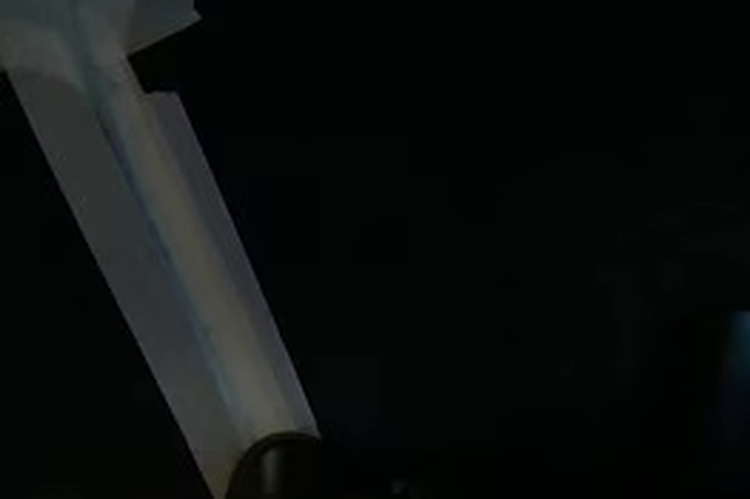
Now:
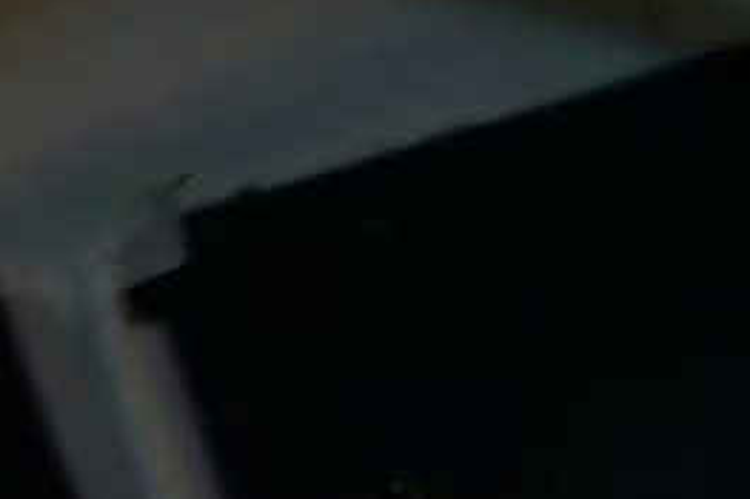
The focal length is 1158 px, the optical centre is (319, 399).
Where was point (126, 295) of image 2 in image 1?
[135, 60]
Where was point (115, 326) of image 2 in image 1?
[127, 95]
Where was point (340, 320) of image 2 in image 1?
[369, 75]
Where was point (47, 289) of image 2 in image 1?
[51, 59]
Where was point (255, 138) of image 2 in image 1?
out of view
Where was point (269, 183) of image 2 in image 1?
out of view
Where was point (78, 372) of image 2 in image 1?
[93, 147]
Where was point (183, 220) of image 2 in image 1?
out of view
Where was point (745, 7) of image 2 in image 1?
out of view
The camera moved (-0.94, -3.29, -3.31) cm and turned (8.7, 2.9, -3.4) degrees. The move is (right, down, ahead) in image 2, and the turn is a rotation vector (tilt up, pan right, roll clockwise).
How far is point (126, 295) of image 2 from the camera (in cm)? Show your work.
Match in image 1: (135, 60)
Lens distortion: small
With the camera's turn undone = (135, 60) rotated by (-8.7, -2.9, 3.4) degrees = (96, 230)
Disparity in y = 230 - 295 = -65 px
Pixels from centre = 230 - 399 = -169 px
Depth = (focal length · move down - pixels from centre · move ahead) / disparity = (1158 · (-3.29) - (-169) · (-3.31)) / (-65) = (-3809.82 - 559.39) / (-65) = -4369.21 / (-65) = 67.2 cm
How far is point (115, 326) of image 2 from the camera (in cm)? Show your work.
Match in image 1: (127, 95)
Lens distortion: small
With the camera's turn undone = (127, 95) rotated by (-8.7, -2.9, 3.4) degrees = (85, 263)
Disparity in y = 263 - 326 = -63 px
Pixels from centre = 263 - 399 = -136 px
Depth = (focal length · move down - pixels from centre · move ahead) / disparity = (1158 · (-3.29) - (-136) · (-3.31)) / (-63) = (-3809.82 - 450.16) / (-63) = -4259.98 / (-63) = 67.6 cm
